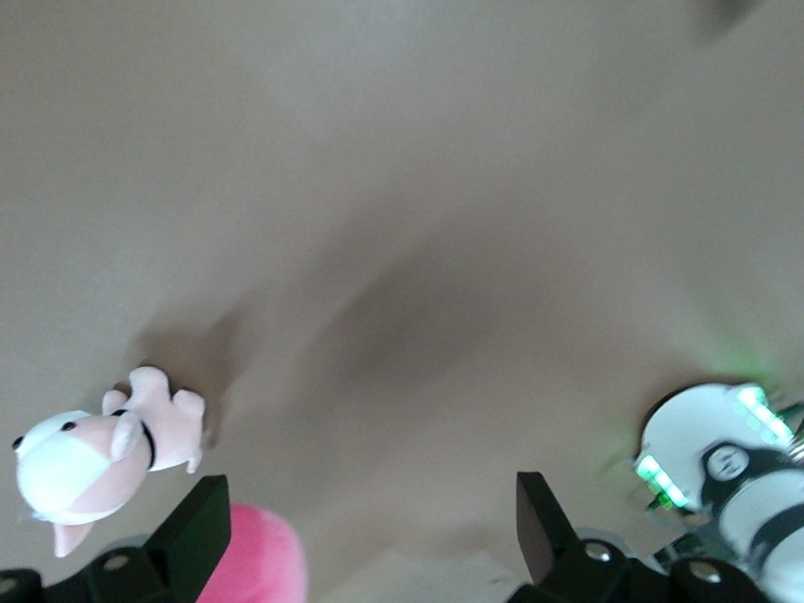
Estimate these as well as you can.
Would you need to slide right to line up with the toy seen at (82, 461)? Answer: Nope.
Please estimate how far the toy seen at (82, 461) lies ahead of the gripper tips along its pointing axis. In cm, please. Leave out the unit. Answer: 27.0
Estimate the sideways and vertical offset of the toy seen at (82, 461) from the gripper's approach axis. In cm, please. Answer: 28.3 left, 11.8 down
